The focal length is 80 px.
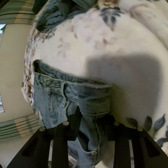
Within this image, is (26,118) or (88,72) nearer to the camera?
(88,72)

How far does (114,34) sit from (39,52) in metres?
0.326

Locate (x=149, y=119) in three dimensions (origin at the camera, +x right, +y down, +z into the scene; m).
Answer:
(0.074, 0.040, 0.060)

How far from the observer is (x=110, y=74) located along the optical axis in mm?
90

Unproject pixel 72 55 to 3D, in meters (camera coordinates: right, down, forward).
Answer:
(-0.020, -0.048, 0.130)

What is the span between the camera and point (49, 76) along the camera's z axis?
0.613 feet

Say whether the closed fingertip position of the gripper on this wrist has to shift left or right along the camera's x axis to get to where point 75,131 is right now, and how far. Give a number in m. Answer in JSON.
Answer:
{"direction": "left", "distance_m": 0.020}

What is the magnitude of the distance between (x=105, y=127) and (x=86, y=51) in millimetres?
103

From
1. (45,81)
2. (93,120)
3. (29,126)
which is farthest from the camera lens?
(29,126)

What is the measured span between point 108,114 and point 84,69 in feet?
0.234

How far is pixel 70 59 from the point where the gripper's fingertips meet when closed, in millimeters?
91

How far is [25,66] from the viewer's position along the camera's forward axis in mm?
693

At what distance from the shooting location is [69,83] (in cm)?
13.2

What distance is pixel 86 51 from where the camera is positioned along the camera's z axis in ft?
0.354

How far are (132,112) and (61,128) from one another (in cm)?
7.9

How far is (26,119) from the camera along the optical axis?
3.476 feet

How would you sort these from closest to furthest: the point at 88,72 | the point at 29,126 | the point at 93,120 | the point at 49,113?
the point at 93,120
the point at 88,72
the point at 49,113
the point at 29,126

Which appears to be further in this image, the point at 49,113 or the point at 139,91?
the point at 49,113

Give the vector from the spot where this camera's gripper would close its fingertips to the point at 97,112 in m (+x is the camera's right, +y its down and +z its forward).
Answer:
(0.005, -0.009, -0.041)

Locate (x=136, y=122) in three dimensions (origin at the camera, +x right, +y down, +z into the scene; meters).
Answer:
(0.063, 0.047, 0.072)

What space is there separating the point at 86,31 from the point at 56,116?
209mm

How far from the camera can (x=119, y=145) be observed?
0.043 m

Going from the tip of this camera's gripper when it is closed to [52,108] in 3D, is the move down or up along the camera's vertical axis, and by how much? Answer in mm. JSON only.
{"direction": "down", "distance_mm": 28}

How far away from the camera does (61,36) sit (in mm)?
154

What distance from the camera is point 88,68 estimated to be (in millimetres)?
111

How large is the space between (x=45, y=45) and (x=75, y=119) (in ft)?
0.853

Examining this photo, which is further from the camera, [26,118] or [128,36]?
[26,118]
